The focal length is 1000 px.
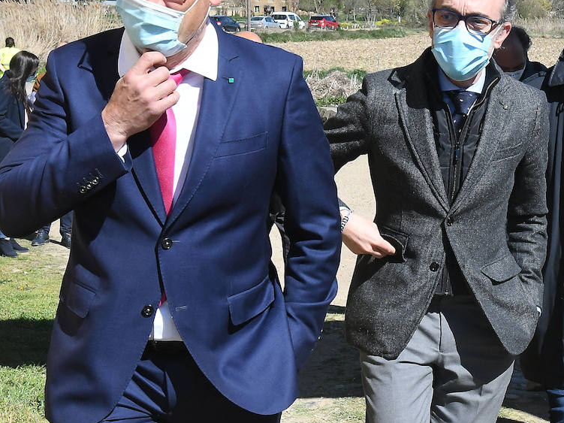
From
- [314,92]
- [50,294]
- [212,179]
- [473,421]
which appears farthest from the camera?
[314,92]

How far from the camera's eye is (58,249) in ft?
34.4

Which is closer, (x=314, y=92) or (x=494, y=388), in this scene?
(x=494, y=388)

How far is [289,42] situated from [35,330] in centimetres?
3776

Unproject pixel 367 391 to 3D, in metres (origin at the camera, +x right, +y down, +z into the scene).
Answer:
(0.28, 0.58, 3.24)

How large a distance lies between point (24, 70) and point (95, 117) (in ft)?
25.1

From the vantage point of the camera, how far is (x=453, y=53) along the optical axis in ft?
10.5

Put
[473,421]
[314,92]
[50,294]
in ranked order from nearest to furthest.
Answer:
[473,421]
[50,294]
[314,92]

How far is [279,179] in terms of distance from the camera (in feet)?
8.62

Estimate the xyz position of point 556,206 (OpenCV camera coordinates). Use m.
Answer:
(0.98, -0.02, 3.51)

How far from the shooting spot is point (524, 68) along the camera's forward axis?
13.0 ft

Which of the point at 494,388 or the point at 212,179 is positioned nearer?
the point at 212,179

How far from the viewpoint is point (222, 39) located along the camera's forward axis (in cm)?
263

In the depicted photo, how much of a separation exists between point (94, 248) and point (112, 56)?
1.61 ft

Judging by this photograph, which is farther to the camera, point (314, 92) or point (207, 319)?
point (314, 92)

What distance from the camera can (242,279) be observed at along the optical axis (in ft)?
8.38

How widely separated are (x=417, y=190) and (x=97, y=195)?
1164 mm

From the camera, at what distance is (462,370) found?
10.4 feet

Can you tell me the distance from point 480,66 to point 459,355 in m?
0.94

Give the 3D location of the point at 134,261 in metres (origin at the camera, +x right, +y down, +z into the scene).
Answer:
(-0.35, 0.12, 2.43)

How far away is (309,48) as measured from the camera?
40.4 metres

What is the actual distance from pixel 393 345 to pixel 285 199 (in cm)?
76

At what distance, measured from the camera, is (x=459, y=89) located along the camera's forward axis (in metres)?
3.31
